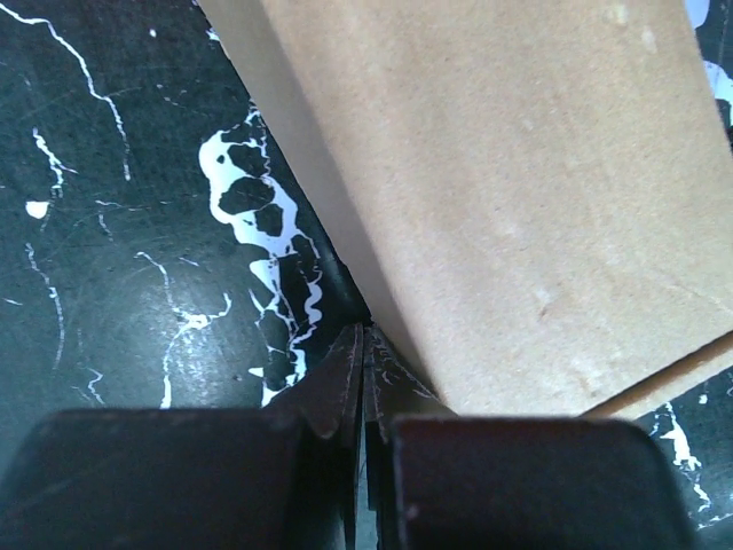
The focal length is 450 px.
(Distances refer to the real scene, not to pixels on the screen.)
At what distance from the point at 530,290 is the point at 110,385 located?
0.131 meters

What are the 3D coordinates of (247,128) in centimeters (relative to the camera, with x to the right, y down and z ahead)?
(-3.8, -4.8, 14.1)

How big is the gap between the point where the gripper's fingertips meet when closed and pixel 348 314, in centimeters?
0.9

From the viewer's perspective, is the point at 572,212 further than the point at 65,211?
No

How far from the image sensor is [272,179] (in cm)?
14.4

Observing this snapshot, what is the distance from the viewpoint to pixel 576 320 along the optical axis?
111mm

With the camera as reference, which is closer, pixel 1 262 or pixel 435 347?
pixel 435 347

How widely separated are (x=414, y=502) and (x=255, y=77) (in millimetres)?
121

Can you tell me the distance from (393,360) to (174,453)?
0.080m

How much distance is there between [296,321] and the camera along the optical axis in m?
0.149

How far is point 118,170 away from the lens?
0.137 m

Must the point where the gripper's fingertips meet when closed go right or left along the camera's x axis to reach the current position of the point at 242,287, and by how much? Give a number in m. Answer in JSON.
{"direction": "left", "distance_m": 0.039}

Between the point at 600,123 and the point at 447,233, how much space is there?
4.5 cm

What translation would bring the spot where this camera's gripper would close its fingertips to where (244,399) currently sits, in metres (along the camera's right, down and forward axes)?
(-0.040, 0.021, 0.000)

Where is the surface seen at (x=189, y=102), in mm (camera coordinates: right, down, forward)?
(-56, -55, 138)

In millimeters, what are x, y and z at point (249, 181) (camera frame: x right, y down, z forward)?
(-38, -31, 143)

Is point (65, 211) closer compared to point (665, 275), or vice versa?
point (665, 275)

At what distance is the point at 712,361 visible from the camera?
119 millimetres

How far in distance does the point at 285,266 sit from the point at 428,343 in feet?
0.203

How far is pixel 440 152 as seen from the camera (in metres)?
0.098

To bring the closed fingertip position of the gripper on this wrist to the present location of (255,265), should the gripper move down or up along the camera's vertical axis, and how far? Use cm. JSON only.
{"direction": "up", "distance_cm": 2.4}

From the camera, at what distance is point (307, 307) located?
150mm

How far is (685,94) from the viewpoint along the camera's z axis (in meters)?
0.106

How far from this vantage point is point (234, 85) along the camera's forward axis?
5.49 inches
